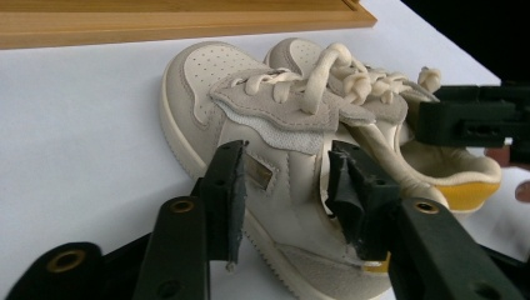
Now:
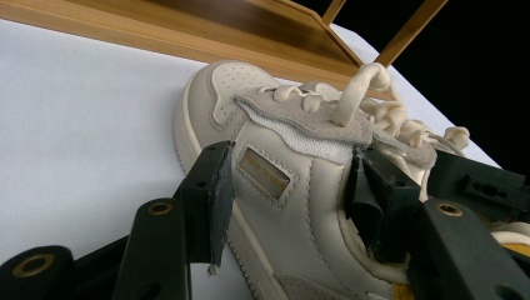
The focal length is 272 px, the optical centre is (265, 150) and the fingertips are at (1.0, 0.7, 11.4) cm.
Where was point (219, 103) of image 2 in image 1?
[197, 101]
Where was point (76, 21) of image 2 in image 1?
[33, 34]
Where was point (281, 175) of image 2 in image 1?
[264, 169]
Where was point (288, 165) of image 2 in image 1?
[269, 159]
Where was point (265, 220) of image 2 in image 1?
[260, 207]
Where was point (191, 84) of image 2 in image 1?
[167, 80]
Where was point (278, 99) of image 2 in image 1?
[249, 92]
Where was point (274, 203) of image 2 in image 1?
[263, 193]
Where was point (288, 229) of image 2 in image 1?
[277, 213]
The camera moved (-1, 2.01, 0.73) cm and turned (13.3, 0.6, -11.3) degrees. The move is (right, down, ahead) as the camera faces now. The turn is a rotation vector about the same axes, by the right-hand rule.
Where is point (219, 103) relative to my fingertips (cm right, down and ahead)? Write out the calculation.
In image 1: (197, 101)
Lens distortion: small
Corrected for the turn = (197, 101) rotated by (-13.3, -0.6, 11.3) degrees = (200, 152)
Parallax in y = 152 - 103 = 49 px
Pixels from centre = 152 - 150 = 2 px
Depth = (focal length * move down - pixels from centre * move ahead) / parallax = (272 * 2.01 - 2 * 0.73) / 49 = (546.72 - 1.46) / 49 = 545.26 / 49 = 11.1 cm
Right of the camera = (x - centre x) * depth / focal length = (219 - 265) * 11.1 / 272 = -1.9 cm
Down from the camera = (y - centre y) * depth / focal length = (103 - 150) * 11.1 / 272 = -1.9 cm
Offset = (right, down, depth) - fingertips = (-1.9, -1.9, 11.1) - (1.0, 0.7, 11.4) = (-2.9, -2.6, -0.3) cm
Between the fingers? no
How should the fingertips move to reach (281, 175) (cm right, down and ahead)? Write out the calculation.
In image 1: (264, 169)
Lens distortion: small
Corrected for the turn = (264, 169) rotated by (-13.3, -0.6, 11.3) degrees = (251, 233)
Parallax in y = 233 - 175 = 58 px
Pixels from centre = 233 - 150 = 83 px
Depth = (focal length * move down - pixels from centre * move ahead) / parallax = (272 * 2.01 - 83 * 0.73) / 58 = (546.72 - 60.59) / 58 = 486.13 / 58 = 8.4 cm
Right of the camera = (x - centre x) * depth / focal length = (281 - 265) * 8.4 / 272 = 0.5 cm
Down from the camera = (y - centre y) * depth / focal length = (175 - 150) * 8.4 / 272 = 0.8 cm
Offset = (right, down, depth) - fingertips = (0.5, 0.8, 8.4) - (1.0, 0.7, 11.4) = (-0.5, 0.1, -3.0) cm
Between the fingers? maybe
